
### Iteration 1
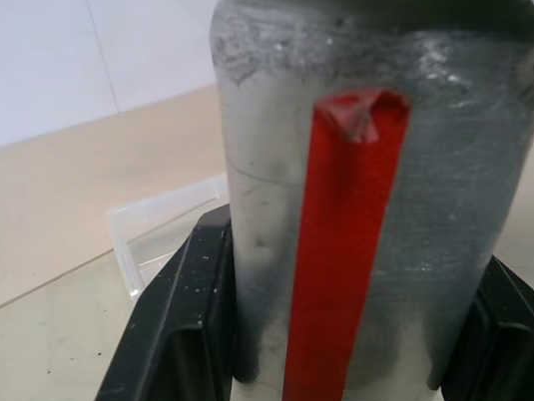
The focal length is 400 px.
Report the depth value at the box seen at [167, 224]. 29.6 cm.
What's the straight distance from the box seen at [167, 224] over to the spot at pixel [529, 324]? 26.3 cm.
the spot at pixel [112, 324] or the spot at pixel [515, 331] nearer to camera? The spot at pixel [515, 331].
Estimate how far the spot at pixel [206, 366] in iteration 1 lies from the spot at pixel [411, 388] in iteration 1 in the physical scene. 3.6 cm.

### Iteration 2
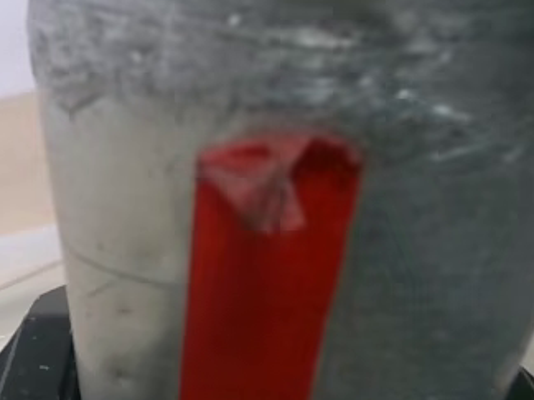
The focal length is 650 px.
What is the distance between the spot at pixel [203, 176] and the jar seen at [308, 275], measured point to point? 1.2 cm.

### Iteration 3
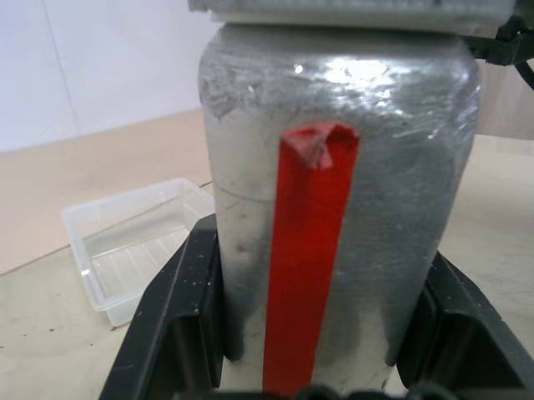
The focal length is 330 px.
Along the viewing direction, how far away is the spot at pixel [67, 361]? 18.1 cm.
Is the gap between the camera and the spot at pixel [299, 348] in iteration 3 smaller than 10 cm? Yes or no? Yes.
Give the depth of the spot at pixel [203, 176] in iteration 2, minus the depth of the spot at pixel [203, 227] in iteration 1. -2.3 cm.
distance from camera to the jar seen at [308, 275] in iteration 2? 5.6 cm.
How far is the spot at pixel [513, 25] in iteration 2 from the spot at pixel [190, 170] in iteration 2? 2.7 cm.
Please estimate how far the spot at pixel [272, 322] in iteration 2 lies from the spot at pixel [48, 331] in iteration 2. 2.8 cm.
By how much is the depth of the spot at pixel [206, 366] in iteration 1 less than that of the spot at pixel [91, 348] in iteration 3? 12.6 cm.
